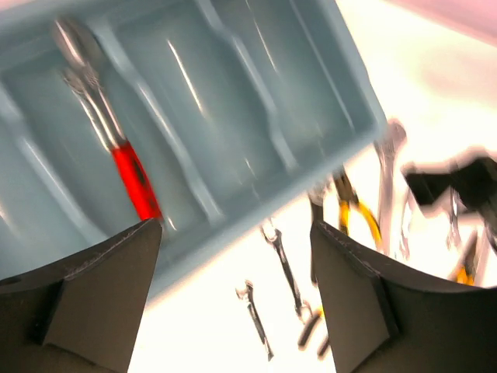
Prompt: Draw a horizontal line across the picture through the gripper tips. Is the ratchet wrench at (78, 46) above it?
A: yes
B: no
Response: A: yes

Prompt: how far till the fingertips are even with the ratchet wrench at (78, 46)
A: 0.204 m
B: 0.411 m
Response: A: 0.204 m

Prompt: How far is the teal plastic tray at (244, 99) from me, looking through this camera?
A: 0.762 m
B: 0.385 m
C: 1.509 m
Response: B: 0.385 m

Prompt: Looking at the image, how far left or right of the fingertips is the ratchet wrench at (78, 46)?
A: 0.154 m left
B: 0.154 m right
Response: A: 0.154 m left

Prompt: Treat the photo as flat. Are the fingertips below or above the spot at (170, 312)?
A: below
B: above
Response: B: above

